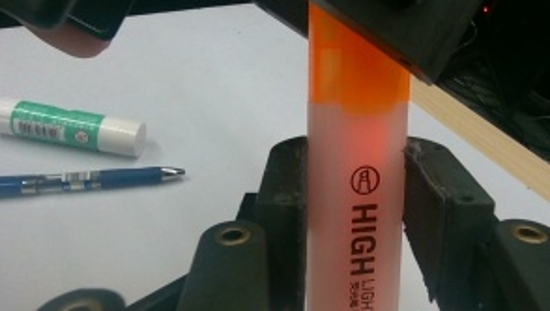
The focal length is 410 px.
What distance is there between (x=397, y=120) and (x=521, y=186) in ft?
1.11

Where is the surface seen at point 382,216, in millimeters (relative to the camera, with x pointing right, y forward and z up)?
(23, 86, -13)

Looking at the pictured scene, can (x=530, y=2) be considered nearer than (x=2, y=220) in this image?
No

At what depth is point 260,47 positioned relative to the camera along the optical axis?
45.6cm

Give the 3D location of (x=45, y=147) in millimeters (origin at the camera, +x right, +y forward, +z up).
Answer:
(-159, 302, 6)

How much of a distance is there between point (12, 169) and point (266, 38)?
0.952ft

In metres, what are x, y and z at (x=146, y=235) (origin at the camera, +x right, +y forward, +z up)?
(-0.078, 0.261, -0.049)

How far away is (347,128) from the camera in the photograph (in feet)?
0.26

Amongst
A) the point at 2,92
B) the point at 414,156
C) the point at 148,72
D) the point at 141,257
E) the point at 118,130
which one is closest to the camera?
the point at 414,156

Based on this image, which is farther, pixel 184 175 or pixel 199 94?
pixel 199 94

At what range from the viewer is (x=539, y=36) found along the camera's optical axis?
4.476ft

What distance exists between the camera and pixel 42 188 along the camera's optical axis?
26.9 centimetres

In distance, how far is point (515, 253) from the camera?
60mm

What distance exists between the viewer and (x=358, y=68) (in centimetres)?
7.7

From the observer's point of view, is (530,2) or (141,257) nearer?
(141,257)

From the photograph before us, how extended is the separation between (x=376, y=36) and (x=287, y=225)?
3.6 centimetres

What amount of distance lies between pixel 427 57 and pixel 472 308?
48mm

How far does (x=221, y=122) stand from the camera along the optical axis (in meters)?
0.35

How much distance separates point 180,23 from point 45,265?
306mm

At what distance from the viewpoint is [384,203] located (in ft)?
0.28

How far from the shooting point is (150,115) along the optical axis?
34.4 cm

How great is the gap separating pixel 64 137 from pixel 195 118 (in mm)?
97

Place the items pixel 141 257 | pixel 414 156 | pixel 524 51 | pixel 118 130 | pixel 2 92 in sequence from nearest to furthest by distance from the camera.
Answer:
pixel 414 156 < pixel 141 257 < pixel 118 130 < pixel 2 92 < pixel 524 51
